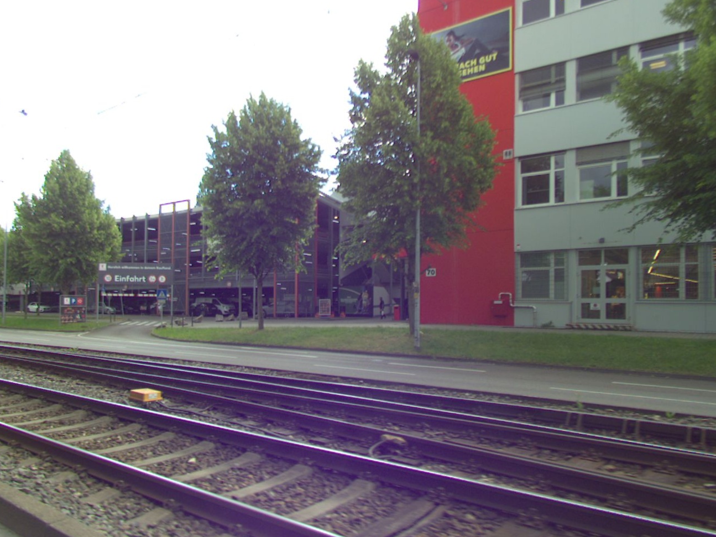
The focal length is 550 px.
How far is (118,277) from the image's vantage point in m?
39.5

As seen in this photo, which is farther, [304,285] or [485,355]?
[304,285]

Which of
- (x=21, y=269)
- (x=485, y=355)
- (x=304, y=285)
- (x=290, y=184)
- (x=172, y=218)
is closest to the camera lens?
(x=485, y=355)

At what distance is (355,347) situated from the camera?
22600 millimetres

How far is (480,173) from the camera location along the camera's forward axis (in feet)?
70.9

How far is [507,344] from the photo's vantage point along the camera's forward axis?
20.8m

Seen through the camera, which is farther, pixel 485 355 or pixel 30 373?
pixel 485 355

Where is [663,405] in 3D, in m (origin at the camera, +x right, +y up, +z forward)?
(4.80, -2.12, 9.40)

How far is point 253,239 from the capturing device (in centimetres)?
2574

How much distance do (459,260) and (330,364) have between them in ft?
49.9

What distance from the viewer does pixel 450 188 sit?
853 inches

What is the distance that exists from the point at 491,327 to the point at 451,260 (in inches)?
163

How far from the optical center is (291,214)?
1072 inches

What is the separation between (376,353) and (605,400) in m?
12.2

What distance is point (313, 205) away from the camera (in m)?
26.9

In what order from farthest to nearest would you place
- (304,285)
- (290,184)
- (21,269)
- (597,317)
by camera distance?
(304,285) > (21,269) > (597,317) > (290,184)

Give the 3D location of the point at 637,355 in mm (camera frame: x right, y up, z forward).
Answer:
(8412, -2604, 17993)

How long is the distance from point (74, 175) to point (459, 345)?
32.0m

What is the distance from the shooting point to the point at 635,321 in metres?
25.3

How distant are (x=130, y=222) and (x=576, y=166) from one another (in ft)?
161

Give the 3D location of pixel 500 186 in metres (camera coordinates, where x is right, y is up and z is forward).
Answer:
(6.90, 3.92, 28.60)

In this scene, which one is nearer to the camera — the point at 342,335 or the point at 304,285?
the point at 342,335

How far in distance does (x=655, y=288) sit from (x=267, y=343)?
16.8m
